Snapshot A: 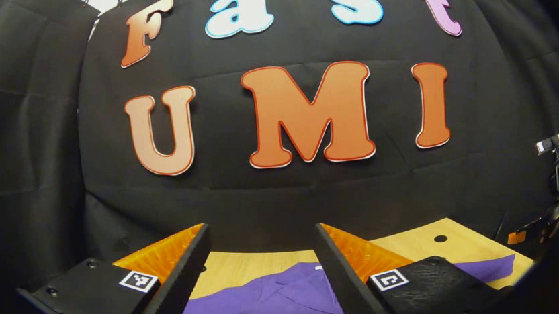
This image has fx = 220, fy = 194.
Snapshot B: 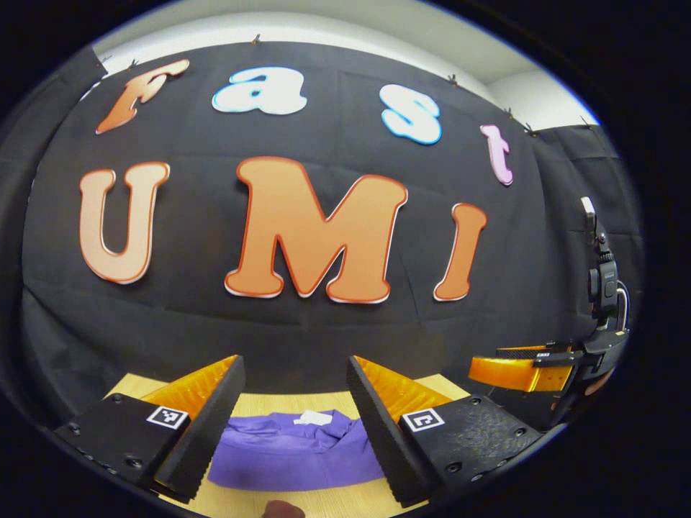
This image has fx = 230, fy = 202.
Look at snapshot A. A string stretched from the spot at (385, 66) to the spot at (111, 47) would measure 111 cm.
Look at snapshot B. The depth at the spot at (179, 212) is 38 cm.
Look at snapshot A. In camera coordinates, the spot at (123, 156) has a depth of 68 cm.
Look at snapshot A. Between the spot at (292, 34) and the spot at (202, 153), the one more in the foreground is the spot at (292, 34).
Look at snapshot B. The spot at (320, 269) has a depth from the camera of 49 cm.
